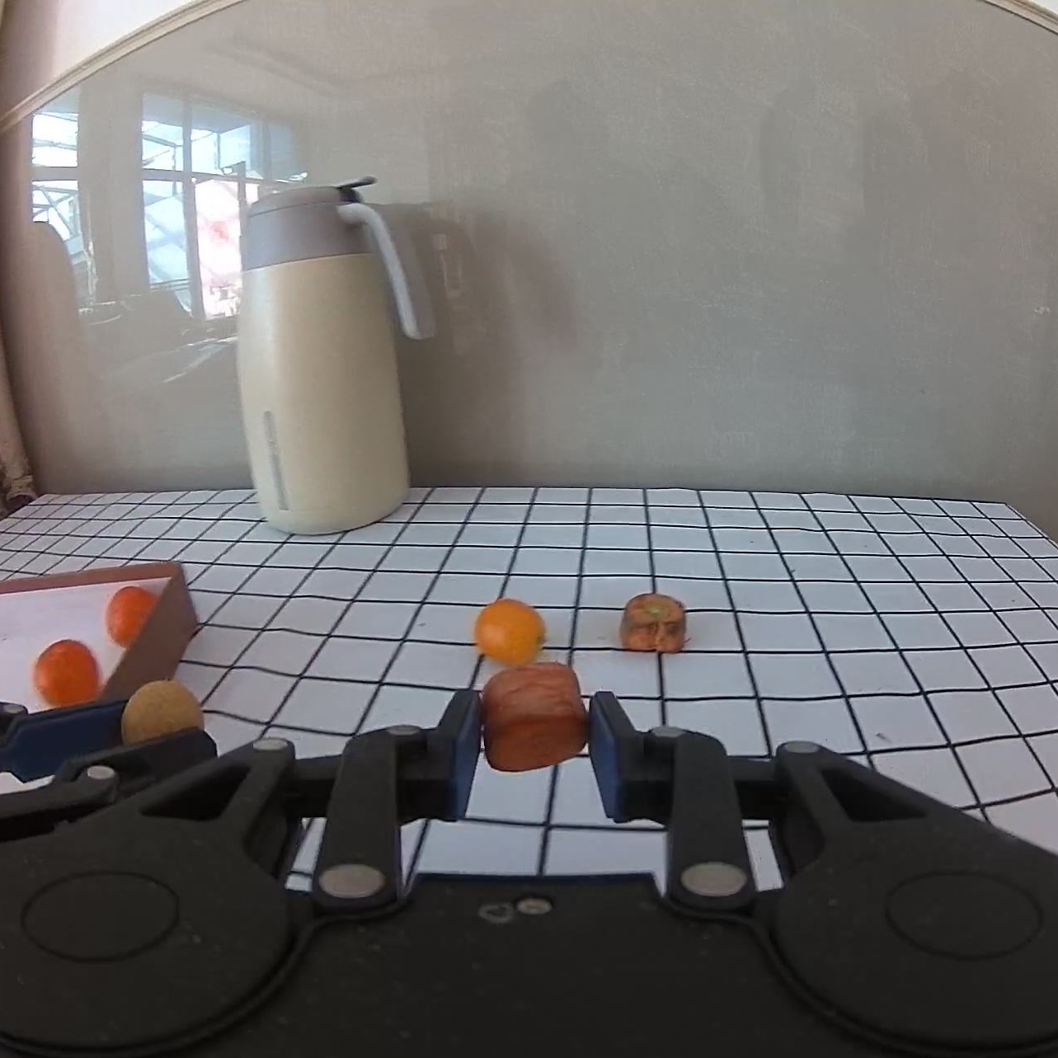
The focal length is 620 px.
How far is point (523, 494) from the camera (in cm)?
52.5
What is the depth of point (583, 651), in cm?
32.3
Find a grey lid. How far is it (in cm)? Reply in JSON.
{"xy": [294, 231], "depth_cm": 37.5}
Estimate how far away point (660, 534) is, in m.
0.45
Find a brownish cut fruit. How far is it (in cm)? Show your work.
Location: (655, 622)
Opposite edges: (620, 623), (686, 623)
Size in pixels = 686 - 620 = 66 px
Real size ≈ 3.4 cm
Distance from the camera = focal length × real size / size in pixels = 620 × 3.4 / 66 = 31.9 cm
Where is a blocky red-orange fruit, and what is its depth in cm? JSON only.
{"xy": [532, 726], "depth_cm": 13.5}
